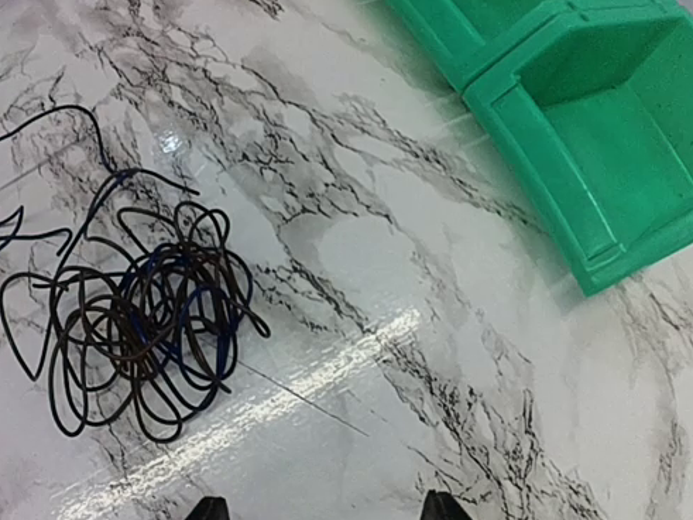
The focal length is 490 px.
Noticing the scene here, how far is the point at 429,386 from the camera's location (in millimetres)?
208

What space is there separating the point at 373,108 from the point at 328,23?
72mm

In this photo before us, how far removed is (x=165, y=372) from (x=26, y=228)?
10.3cm

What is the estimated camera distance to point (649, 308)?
24.5 centimetres

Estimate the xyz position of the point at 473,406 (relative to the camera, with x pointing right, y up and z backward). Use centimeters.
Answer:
(5.8, -6.5, -20.8)

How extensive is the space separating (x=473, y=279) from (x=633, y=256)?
0.08m

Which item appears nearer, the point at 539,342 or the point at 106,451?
the point at 106,451

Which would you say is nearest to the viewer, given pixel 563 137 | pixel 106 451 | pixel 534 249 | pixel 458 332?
pixel 106 451

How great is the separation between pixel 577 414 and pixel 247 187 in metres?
0.20

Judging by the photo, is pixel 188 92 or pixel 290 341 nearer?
pixel 290 341

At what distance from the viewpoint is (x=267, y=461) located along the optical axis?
0.19 m

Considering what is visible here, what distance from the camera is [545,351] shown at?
22.4 cm

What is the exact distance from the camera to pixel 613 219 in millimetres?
259

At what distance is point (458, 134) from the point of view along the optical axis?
262mm

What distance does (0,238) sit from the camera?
198mm

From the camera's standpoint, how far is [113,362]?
18.7 cm

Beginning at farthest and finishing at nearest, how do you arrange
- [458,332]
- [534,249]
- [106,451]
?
[534,249]
[458,332]
[106,451]

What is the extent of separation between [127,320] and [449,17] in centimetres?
21.9

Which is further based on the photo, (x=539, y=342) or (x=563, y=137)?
(x=563, y=137)

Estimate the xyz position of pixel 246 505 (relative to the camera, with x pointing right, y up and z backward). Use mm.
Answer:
(-40, -99, -178)

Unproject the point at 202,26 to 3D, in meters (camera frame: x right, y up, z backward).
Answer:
(-0.086, 0.142, -0.264)

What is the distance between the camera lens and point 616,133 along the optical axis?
0.29 meters

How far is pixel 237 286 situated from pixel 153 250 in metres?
0.04
